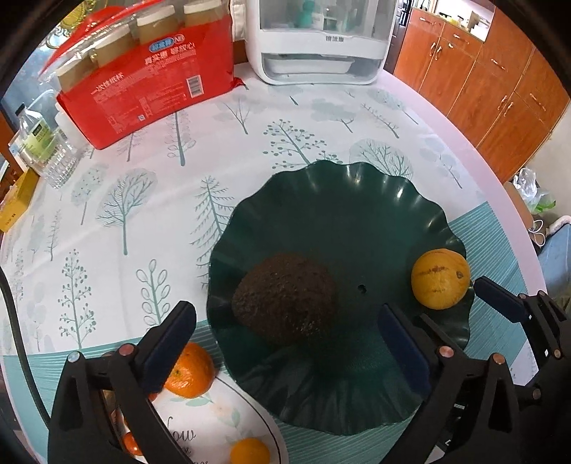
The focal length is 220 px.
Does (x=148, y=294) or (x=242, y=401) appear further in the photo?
(x=148, y=294)

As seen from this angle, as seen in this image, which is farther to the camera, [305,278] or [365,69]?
[365,69]

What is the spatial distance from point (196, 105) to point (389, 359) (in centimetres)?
42.4

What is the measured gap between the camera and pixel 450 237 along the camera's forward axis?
0.174m

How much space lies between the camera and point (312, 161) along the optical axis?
238 mm

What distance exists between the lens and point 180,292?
0.577 feet

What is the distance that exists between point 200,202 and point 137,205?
0.085 meters

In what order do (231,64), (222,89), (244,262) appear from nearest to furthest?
1. (244,262)
2. (231,64)
3. (222,89)

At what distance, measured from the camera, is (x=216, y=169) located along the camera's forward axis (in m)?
0.232

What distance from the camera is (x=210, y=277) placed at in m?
0.157

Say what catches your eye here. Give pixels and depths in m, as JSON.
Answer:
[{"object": "brown avocado", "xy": [286, 300], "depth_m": 0.121}]

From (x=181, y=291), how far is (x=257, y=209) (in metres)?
0.099

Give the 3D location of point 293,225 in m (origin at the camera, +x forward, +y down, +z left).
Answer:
(0.192, -0.014, -0.008)

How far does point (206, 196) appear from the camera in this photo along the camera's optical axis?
21.6 centimetres

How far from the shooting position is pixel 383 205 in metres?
0.201

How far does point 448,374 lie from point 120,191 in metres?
0.336

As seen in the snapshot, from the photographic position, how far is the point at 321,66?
11.64 inches

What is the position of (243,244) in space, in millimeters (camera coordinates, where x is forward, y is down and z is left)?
(175, 2, 32)
